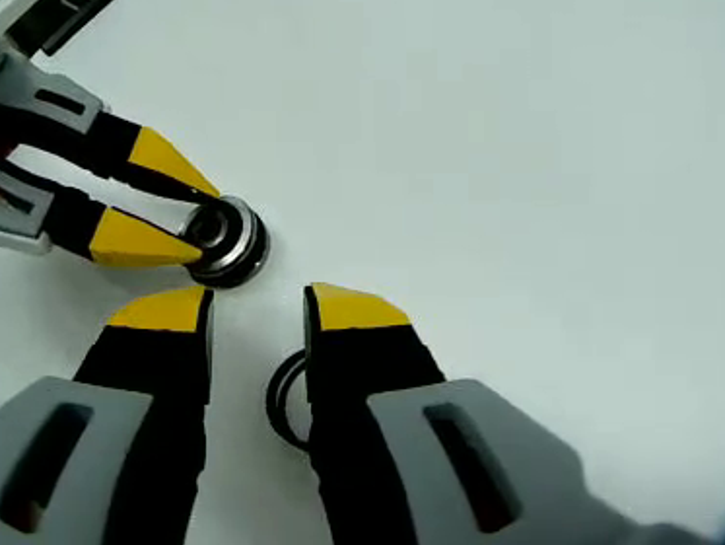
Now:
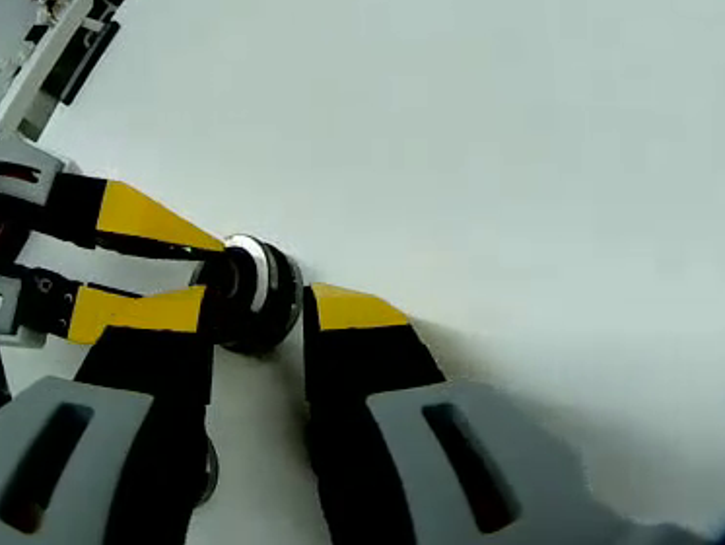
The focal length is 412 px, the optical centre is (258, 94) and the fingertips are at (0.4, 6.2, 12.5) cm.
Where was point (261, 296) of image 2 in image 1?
[240, 246]
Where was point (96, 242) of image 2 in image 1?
[113, 175]
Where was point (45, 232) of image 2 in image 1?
[69, 159]
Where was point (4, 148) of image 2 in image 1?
[49, 80]
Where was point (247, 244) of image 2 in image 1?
[238, 205]
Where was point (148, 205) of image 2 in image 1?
[171, 151]
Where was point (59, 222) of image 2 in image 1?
[88, 152]
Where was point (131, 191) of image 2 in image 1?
[159, 138]
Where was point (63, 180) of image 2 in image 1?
[102, 117]
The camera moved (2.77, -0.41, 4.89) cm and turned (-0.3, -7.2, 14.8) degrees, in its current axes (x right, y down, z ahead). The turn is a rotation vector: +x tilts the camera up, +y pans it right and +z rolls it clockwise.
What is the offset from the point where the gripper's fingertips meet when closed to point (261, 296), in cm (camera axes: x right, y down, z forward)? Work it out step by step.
In image 1: (240, 246)
Lens distortion: significant, but it mostly cancels in the depth
Without the rotation = (240, 246) rotated by (0.3, 7.2, -14.8) degrees = (331, 238)
Shift in x = 331 - 261 = 70 px
Pixels from centre = 331 - 258 = 73 px
Depth = (focal length · move right - pixels from centre · move ahead) / shift = (412 · 2.77 - 73 · 4.89) / 70 = (1141.24 - 356.97) / 70 = 784.27 / 70 = 11.2 cm
Right of the camera ≈ 0.1 cm
Down from the camera ≈ 6.0 cm
From the fingertips = (right, down, depth) - fingertips = (0.1, 6.0, 11.2) - (0.4, 6.2, 12.5) = (-0.3, -0.2, -1.3) cm
Is that point where the fingertips would close? yes
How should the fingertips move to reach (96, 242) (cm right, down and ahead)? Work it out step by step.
In image 1: (113, 175)
Lens distortion: too large to triangulate
Estimated depth ≈ 13.8 cm
Right of the camera ≈ -6.0 cm
Down from the camera ≈ 5.5 cm
From the fingertips = (right, down, depth) - fingertips = (-6.0, 5.5, 13.8) - (0.4, 6.2, 12.5) = (-6.4, -0.7, 1.3) cm
Is that point where the fingertips would close? no
